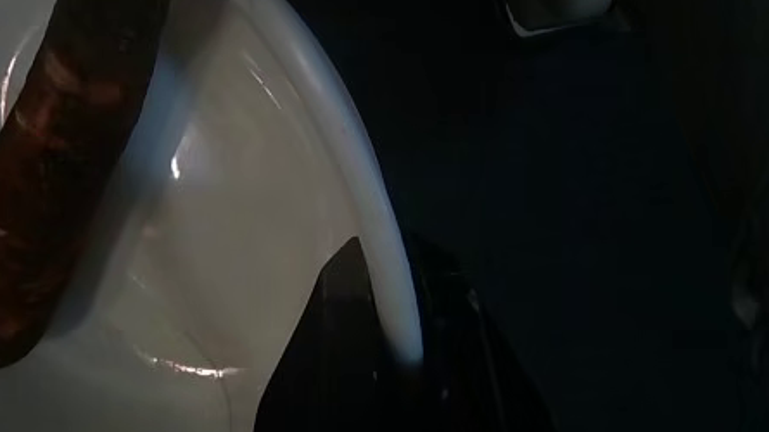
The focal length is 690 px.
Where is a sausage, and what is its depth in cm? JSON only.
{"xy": [23, 225], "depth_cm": 12.9}
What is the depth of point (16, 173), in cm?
12.3
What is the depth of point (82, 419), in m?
0.151
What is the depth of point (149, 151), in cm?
13.3
